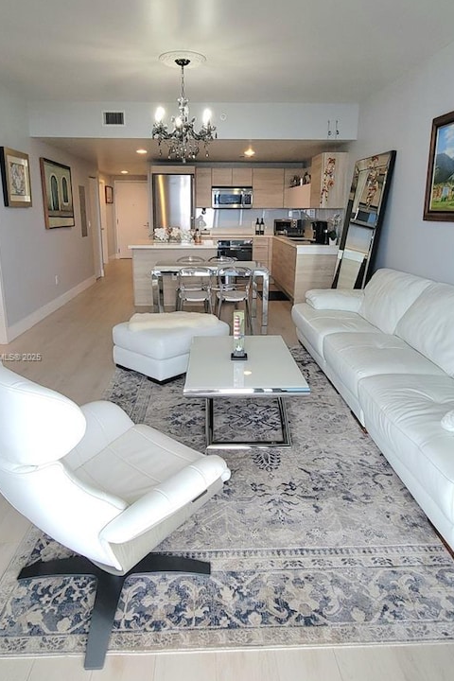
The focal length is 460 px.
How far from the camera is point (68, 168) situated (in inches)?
282

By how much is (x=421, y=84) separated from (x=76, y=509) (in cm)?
439

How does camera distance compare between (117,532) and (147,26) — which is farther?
(147,26)

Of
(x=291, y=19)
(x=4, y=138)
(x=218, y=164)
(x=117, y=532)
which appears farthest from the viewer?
(x=218, y=164)

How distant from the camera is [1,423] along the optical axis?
1.20 meters

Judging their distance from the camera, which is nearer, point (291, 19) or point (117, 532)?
point (117, 532)

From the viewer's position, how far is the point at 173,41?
3552 mm

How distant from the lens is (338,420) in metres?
3.06

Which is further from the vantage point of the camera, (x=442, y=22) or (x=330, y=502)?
(x=442, y=22)

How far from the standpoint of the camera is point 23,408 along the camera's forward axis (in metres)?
1.16

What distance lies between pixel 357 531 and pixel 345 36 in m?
3.36

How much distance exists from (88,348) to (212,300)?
2398mm

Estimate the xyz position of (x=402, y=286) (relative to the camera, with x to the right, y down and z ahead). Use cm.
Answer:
(140, -43, 374)

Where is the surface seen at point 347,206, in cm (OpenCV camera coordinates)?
(147, -162, 574)

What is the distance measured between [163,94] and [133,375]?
10.8 feet

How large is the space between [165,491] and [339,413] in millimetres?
2011

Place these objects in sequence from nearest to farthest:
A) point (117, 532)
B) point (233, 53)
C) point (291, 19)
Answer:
point (117, 532) < point (291, 19) < point (233, 53)

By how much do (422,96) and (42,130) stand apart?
13.8 ft

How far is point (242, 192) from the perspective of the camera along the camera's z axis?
8.42 meters

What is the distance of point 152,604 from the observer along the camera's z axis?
1620 mm

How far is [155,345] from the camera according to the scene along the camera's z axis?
357 centimetres

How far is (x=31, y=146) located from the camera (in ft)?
18.6

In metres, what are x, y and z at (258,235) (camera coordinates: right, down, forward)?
(0.53, -1.74, 7.84)
